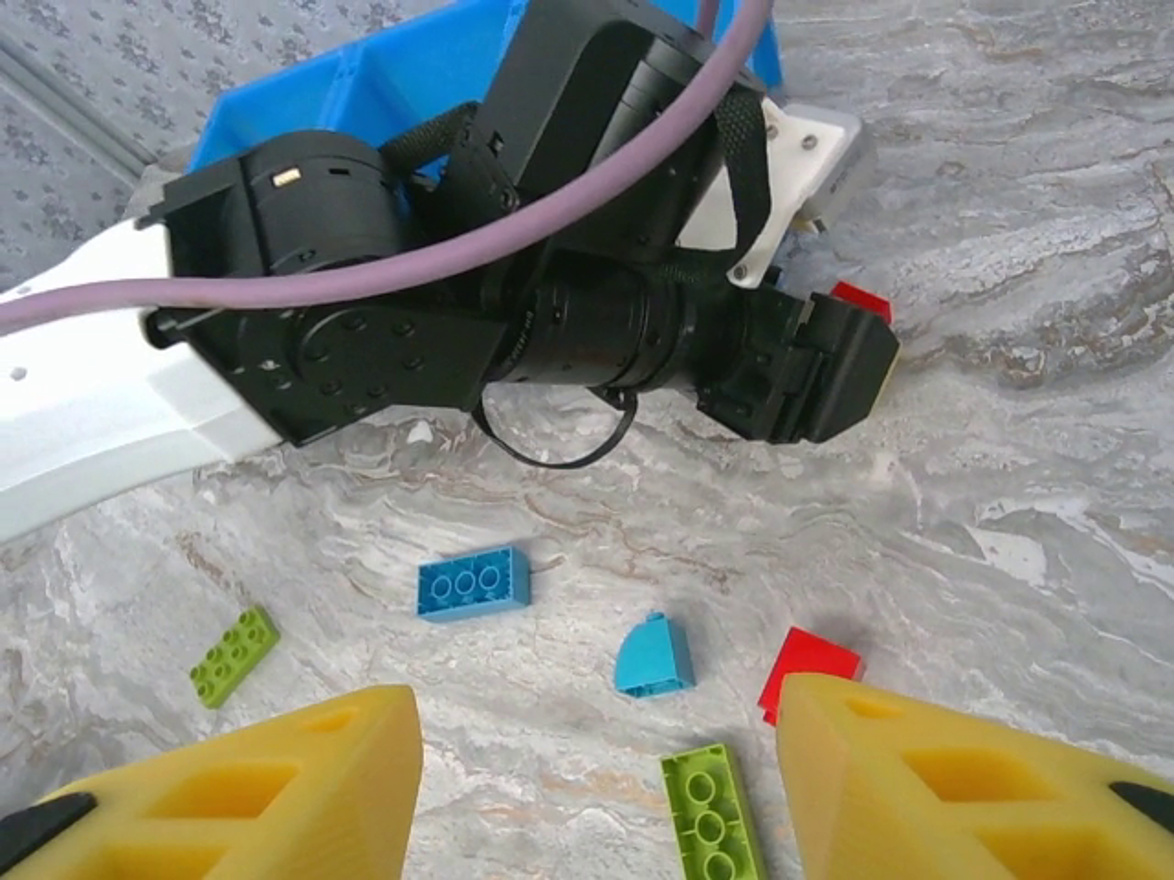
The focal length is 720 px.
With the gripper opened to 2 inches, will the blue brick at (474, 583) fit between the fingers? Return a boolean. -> true
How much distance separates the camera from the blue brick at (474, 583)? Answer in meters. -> 0.407 meters
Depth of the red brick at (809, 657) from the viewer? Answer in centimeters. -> 30.9 centimeters
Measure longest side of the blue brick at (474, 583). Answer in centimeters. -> 6.8 centimeters
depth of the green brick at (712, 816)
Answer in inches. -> 12.3 inches
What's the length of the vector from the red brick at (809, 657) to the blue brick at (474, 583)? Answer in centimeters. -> 18.9 centimeters
